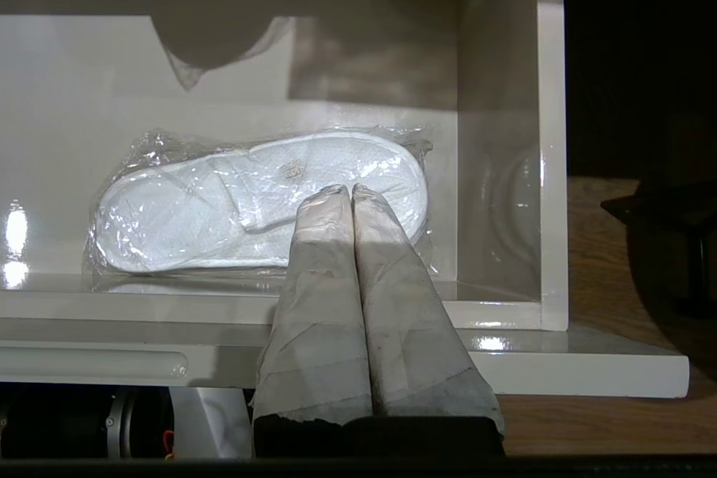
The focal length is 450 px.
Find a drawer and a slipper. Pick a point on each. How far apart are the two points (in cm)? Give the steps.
Drawer: at (26, 71), depth ≈ 38.4 cm
Slipper: at (198, 213), depth ≈ 33.9 cm
Difference in the image plane ≈ 20.5 cm
Depth difference = 38.4 - 33.9 = 4.5 cm
Straight-line distance = sqrt(difference in the image plane^2 + depth difference^2) = sqrt(20.5^2 + 4.5^2) = 21.0 cm
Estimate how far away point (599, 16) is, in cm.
75.8
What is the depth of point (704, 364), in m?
0.711
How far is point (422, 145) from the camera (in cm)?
37.1
